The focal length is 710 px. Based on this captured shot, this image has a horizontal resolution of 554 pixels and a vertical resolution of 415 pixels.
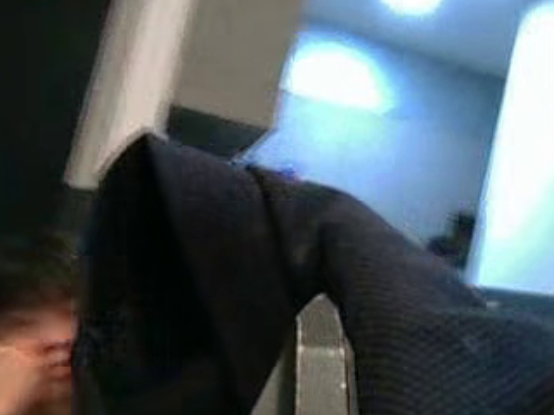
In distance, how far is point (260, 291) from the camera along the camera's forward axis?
13.1 cm

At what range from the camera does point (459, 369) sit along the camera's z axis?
76 millimetres

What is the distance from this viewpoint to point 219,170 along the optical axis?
14.4 centimetres

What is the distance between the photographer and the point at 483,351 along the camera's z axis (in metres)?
0.077

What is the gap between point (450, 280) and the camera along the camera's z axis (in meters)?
0.104

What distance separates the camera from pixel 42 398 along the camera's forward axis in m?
0.933

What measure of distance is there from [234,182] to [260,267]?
0.76 inches

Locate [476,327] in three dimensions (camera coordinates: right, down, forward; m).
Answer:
(0.023, 0.014, 0.081)

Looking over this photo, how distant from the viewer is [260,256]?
134 millimetres

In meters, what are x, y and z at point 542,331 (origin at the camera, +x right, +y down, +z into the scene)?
(0.032, 0.015, 0.083)

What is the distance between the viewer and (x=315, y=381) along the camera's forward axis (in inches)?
3.09

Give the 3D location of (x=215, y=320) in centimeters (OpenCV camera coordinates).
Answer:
(-1.2, 2.1, 13.2)

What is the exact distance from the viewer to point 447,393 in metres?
0.073
